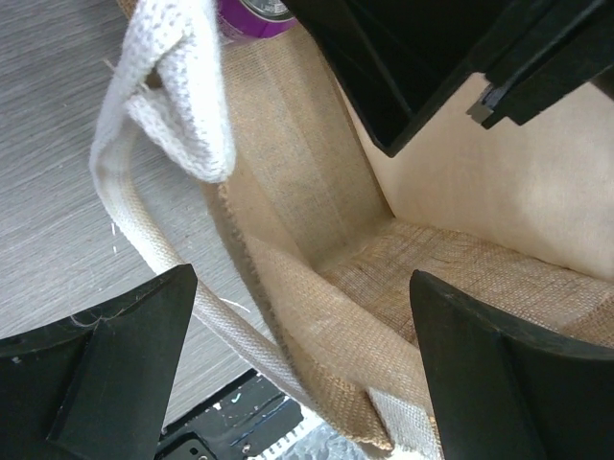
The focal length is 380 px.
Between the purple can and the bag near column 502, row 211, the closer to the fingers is the purple can.
